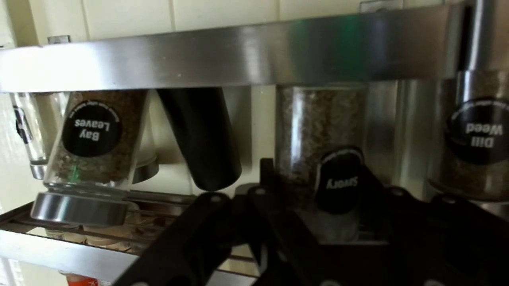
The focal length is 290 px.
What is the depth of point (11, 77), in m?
0.17
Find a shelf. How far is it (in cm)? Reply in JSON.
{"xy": [191, 61], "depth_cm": 13.0}
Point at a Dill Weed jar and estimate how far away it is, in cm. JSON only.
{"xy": [479, 131], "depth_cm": 13.2}
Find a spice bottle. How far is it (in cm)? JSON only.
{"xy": [314, 115], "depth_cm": 12.8}
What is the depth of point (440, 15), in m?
0.10
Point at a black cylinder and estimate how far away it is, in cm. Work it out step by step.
Position in the image: (201, 139)
Opposite edges: (177, 142), (232, 128)
Span in the image = √((232 - 177)² + (142 - 128)²) = 57 px
Physical span ≈ 3.8 cm
Distance = focal length × physical span / span in the image = 290 × 3.8 / 57 = 19.3 cm
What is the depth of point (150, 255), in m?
0.09
